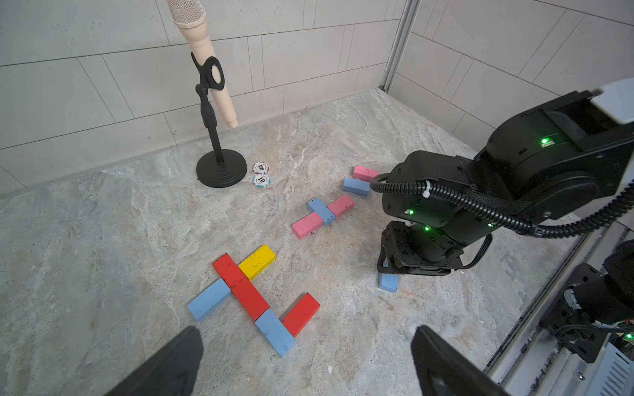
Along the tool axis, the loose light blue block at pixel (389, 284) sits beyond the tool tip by 8.9 inches.
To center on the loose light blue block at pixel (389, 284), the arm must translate right.
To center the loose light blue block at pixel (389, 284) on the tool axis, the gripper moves 5.6 inches right and 7.9 inches down.
